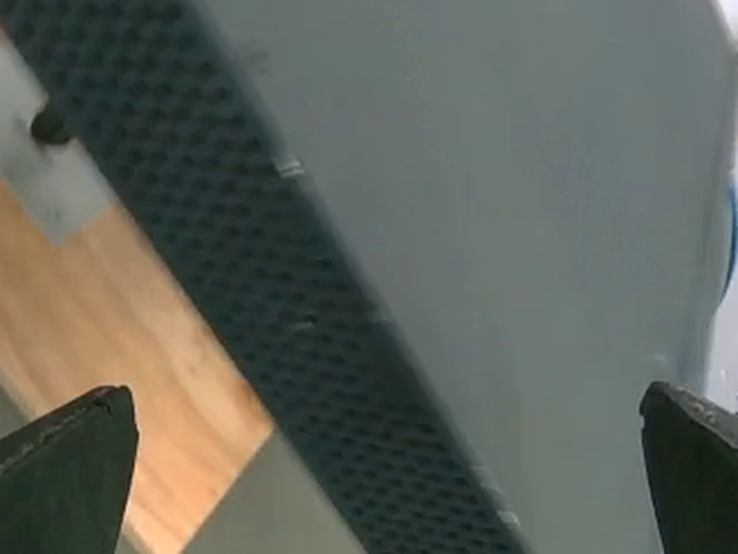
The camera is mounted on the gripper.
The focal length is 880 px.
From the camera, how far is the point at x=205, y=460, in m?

0.503 meters or so.

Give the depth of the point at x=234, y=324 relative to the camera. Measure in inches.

It's roughly 7.1 inches from the lens.

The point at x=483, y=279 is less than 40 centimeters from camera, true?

Yes.

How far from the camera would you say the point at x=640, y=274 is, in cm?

I'd estimate 28.9 centimeters.

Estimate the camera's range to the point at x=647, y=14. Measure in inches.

Estimated at 14.8 inches.

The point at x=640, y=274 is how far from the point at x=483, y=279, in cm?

Best guess: 11.2 centimeters.

